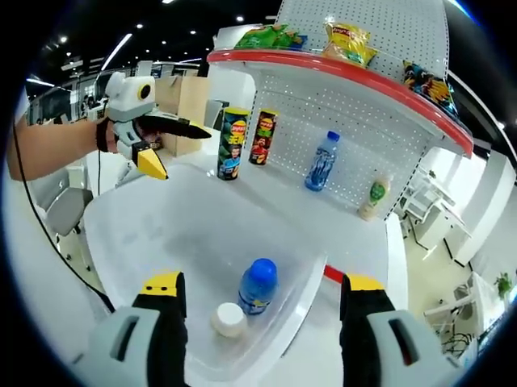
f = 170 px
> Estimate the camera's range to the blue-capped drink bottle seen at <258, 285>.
About 23.8cm.
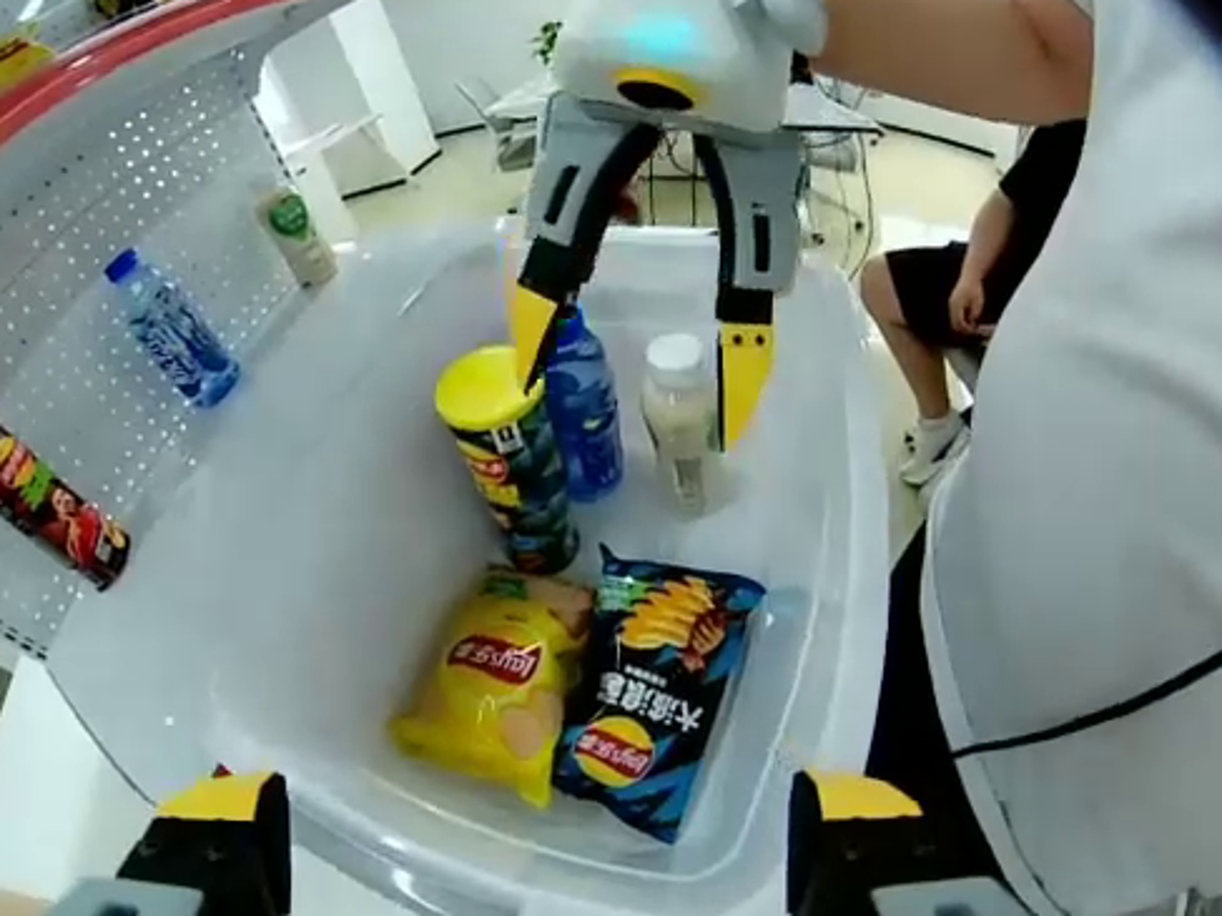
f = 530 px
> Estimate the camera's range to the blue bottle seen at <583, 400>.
About 38.7cm.
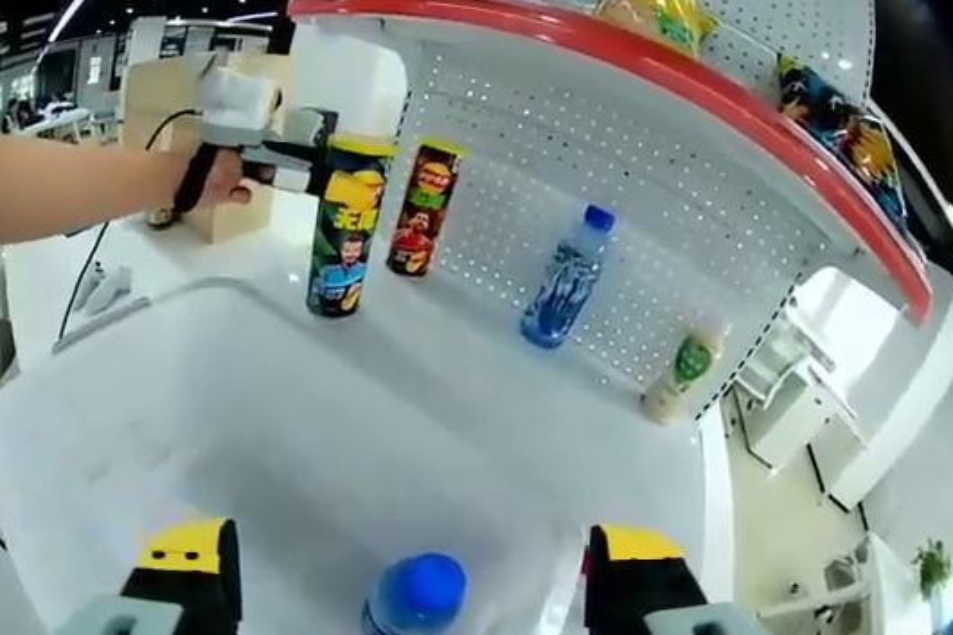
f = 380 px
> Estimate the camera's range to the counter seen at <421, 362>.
About 43.7cm.
